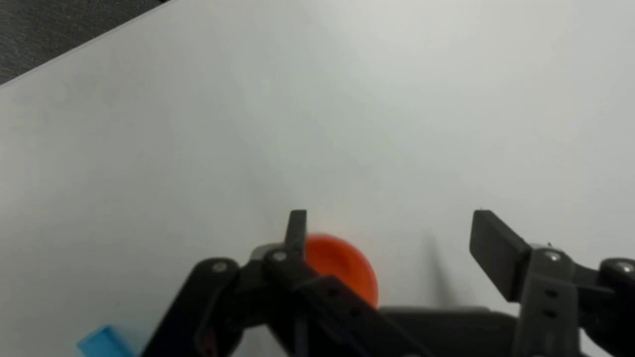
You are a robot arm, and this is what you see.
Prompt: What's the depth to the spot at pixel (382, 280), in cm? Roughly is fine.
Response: 22

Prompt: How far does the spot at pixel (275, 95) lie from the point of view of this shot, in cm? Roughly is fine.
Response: 21

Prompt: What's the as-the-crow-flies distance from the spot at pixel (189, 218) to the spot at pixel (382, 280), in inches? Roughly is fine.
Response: 5

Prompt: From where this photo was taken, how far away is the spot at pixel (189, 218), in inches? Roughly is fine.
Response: 9

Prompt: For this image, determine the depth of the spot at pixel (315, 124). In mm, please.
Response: 215

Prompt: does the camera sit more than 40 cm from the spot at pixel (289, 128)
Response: No.

